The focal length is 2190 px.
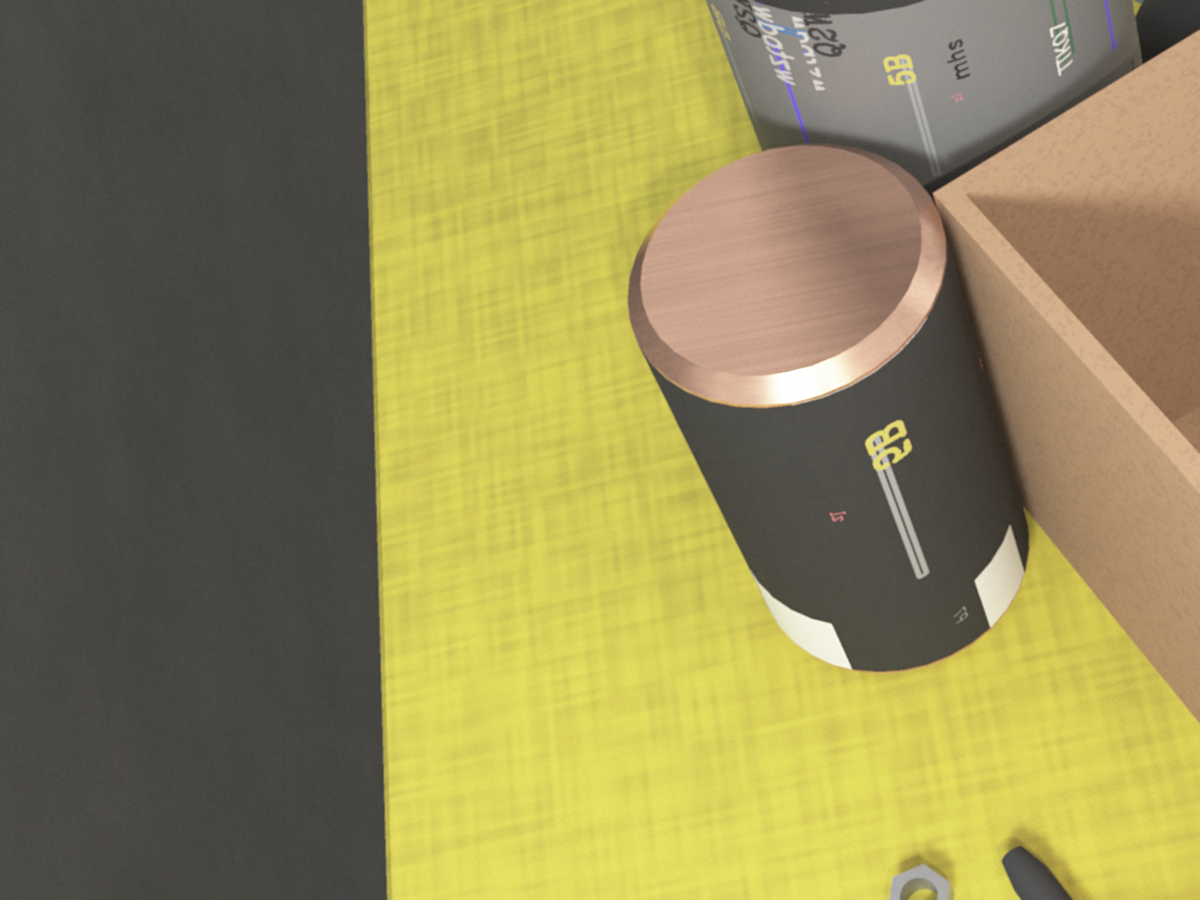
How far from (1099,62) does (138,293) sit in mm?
521

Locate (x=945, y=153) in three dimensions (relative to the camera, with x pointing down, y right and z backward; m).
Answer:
(-0.062, 0.072, -0.457)

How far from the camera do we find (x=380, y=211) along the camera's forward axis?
2.155ft

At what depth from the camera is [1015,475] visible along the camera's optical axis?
0.522 metres

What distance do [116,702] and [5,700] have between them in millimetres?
80

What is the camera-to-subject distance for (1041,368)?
1.442 ft

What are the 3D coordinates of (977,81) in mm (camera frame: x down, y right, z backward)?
(-74, 76, -441)

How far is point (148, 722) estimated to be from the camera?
801mm

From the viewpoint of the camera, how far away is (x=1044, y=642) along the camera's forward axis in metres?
0.513

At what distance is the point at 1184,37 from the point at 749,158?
16.5 cm

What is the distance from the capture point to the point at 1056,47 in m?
0.444

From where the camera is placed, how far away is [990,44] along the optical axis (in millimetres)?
434

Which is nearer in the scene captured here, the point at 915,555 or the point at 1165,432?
the point at 1165,432

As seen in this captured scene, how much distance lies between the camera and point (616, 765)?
0.529 meters

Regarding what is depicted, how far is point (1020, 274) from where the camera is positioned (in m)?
0.423

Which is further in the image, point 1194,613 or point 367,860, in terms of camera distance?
point 367,860

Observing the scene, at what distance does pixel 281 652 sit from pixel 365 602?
5.05 inches

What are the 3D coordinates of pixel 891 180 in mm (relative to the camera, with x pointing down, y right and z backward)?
(-54, 59, -443)

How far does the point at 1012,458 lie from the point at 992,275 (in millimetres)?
91

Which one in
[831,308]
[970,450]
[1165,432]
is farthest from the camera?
[970,450]

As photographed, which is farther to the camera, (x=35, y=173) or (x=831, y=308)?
(x=35, y=173)

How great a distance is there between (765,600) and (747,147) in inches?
6.21

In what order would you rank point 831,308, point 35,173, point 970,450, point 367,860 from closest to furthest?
point 831,308
point 970,450
point 35,173
point 367,860
